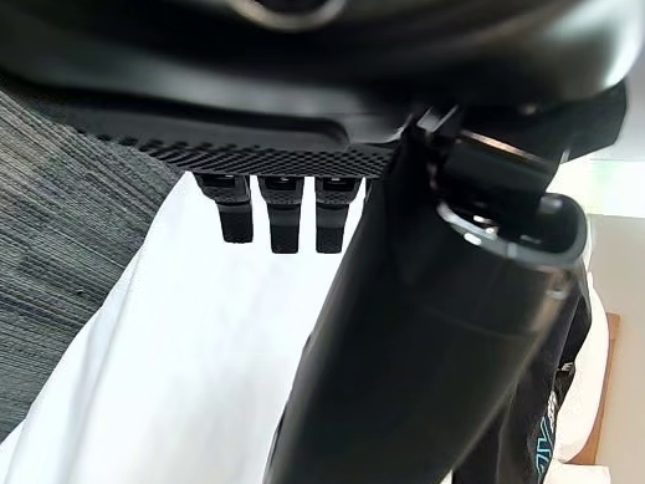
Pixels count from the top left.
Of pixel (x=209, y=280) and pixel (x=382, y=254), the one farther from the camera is pixel (x=209, y=280).
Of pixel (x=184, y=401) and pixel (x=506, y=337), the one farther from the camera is pixel (x=184, y=401).
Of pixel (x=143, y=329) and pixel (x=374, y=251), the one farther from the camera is pixel (x=143, y=329).
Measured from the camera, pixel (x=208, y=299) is 31 cm away.
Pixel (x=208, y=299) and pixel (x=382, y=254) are 27 cm apart.
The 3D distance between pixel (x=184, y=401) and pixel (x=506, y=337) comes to 28 cm.
